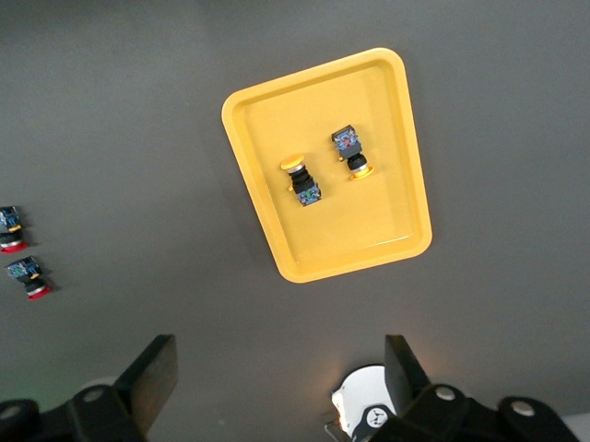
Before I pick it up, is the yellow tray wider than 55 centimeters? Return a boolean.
False
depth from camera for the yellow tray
61.0 centimeters
